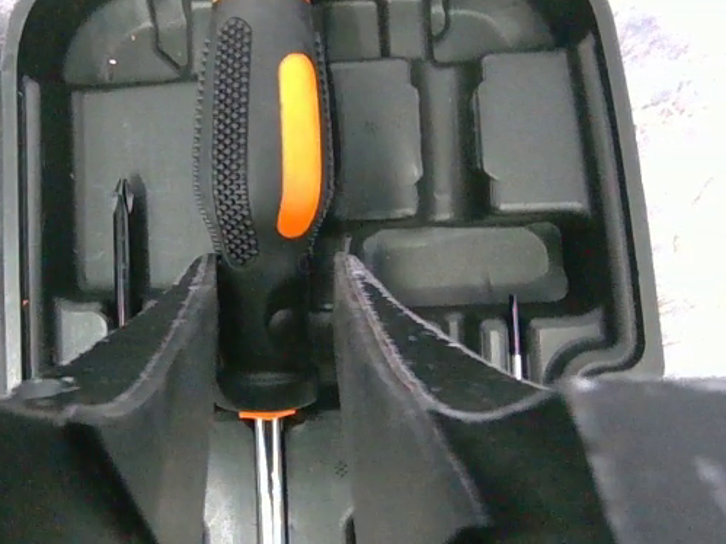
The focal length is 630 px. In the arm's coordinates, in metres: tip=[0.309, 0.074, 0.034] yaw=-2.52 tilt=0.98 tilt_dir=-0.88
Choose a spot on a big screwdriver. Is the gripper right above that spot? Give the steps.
Big screwdriver: pixel (262, 165)
Where the gripper would land: (278, 269)
Offset right in the picture ≈ -0.001 m
Offset up in the picture ≈ 0.021 m
Picture right, in the arm's axes = (cos(yaw), sin(yaw)) = (cos(-2.52), sin(-2.52)) = (-0.813, -0.582)
Picture up, in the arm's axes = (-sin(yaw), cos(yaw)) = (0.582, -0.813)
Move = offset right × picture right + offset up × picture up = -0.001 × (-0.813, -0.582) + 0.021 × (0.582, -0.813) = (0.013, -0.016) m
Goal = tip + move = (0.309, 0.074) + (0.013, -0.016) = (0.322, 0.058) m
Length of the move = √(0.013² + (-0.016)²) = 0.021 m
Lined up (within 0.02 m)? 0.021 ≥ 0.02, so no
